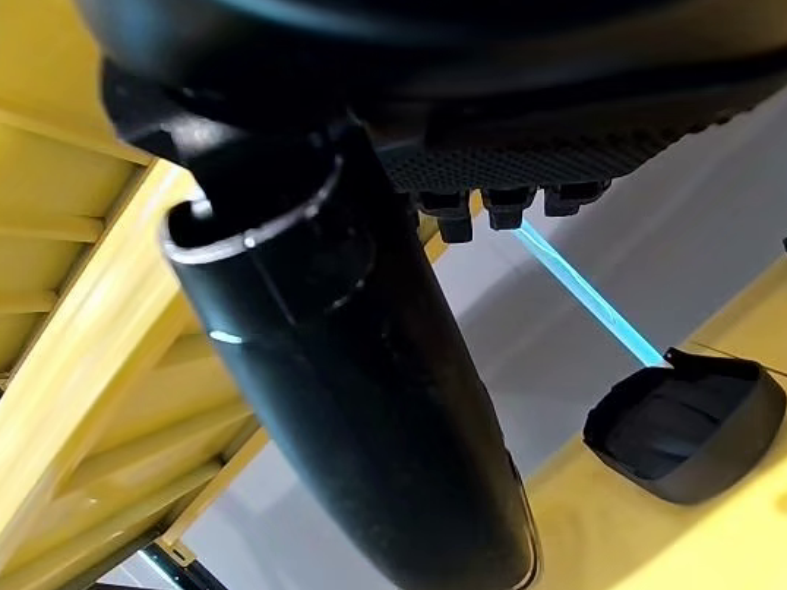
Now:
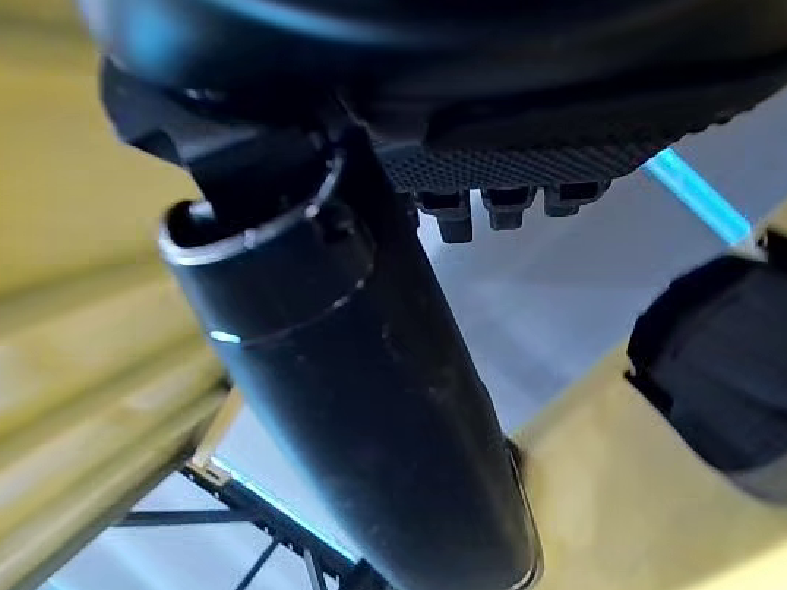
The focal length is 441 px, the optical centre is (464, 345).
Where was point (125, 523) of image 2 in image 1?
out of view
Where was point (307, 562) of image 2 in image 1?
out of view
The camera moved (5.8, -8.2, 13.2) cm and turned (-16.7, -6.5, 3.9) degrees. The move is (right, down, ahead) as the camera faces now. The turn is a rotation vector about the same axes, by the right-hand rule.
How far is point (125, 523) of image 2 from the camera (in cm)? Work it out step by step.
Same point in image 1: out of view, so can't triangulate
Depth ≈ 73.4 cm
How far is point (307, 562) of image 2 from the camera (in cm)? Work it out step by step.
Same point in image 1: out of view, so can't triangulate
Depth ≈ 88.2 cm
